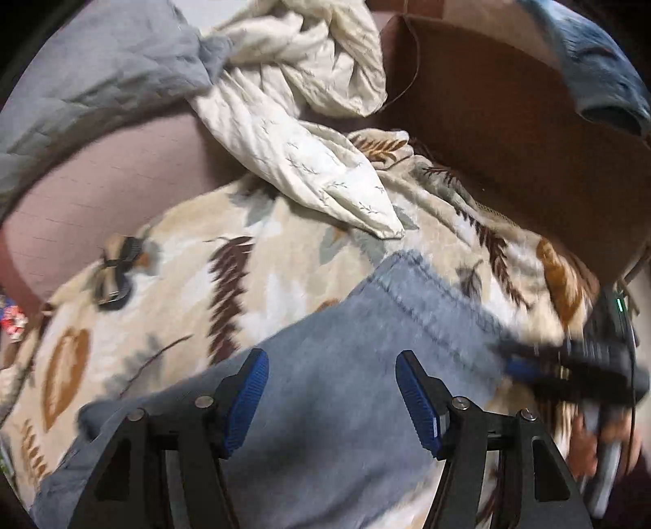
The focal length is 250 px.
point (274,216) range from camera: 0.305 m
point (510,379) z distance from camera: 0.205 m
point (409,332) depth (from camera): 0.234 m
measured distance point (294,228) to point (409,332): 0.185 m
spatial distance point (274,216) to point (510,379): 0.344 m
